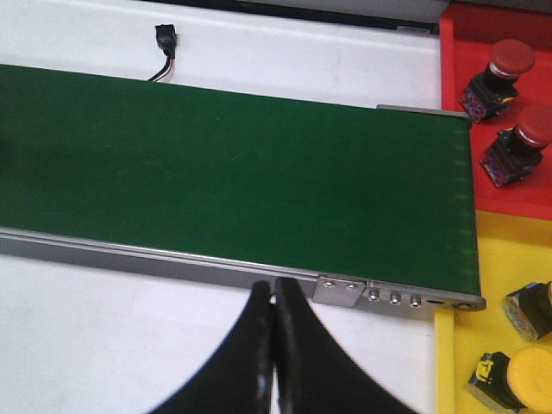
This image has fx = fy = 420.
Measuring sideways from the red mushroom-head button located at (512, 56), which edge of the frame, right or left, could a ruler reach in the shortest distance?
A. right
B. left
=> A. right
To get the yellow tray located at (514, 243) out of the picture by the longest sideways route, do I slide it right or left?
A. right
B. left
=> B. left
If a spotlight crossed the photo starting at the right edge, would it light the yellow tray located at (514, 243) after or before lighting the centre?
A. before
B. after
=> A. before
